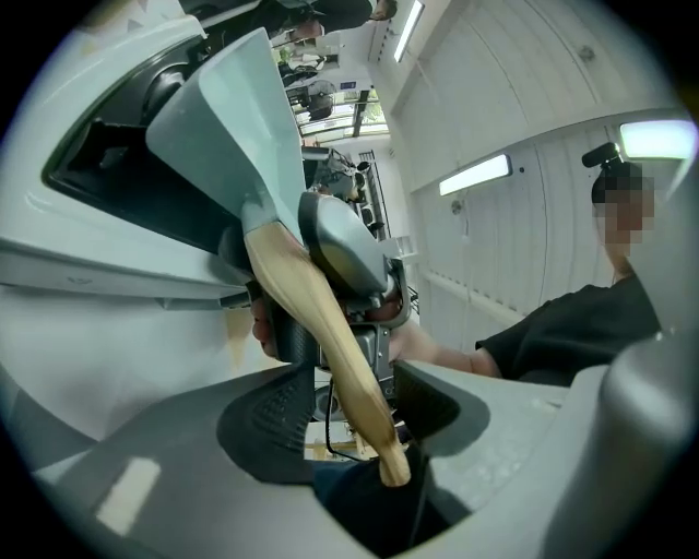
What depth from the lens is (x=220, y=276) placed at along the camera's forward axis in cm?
9.9

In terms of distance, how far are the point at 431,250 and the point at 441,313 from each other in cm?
149.5

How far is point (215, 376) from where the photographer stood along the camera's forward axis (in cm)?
14.2

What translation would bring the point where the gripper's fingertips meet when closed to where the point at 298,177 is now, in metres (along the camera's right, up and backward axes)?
(-0.071, 0.178, -0.060)

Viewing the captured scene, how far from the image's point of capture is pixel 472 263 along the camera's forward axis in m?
2.271

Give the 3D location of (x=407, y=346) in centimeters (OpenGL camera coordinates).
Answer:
(6.6, -7.6, -18.5)

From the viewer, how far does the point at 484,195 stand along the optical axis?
1652 millimetres

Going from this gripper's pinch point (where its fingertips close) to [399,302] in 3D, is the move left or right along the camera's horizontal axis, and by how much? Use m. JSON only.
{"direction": "right", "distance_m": 0.034}

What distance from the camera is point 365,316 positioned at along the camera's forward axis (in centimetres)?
14.4

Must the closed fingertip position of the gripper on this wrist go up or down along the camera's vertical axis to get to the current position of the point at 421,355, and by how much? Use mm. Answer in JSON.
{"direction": "down", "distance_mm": 37}

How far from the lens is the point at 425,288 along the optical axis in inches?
152.49

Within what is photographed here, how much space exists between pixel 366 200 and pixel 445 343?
3.714 meters

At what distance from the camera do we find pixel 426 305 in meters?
3.981

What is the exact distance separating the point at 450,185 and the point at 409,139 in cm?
190.6

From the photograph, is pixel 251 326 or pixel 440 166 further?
pixel 440 166

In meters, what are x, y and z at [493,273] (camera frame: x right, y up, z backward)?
(1.944, 0.137, -1.880)

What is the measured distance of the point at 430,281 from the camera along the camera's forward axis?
11.720 feet

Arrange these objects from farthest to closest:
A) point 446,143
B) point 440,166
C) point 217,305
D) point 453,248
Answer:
point 453,248
point 440,166
point 446,143
point 217,305

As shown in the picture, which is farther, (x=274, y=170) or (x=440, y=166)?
(x=440, y=166)

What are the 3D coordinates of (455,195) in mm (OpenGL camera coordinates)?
(1637, 1385, -2187)

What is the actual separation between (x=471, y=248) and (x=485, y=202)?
74.4 cm

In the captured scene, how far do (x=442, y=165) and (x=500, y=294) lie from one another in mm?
2127

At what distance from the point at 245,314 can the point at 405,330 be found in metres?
0.227

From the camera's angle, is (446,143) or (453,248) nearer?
(446,143)

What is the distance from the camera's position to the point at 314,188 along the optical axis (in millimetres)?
1911

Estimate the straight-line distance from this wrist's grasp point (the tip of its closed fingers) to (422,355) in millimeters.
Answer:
119

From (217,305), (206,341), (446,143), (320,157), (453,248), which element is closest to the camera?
(206,341)
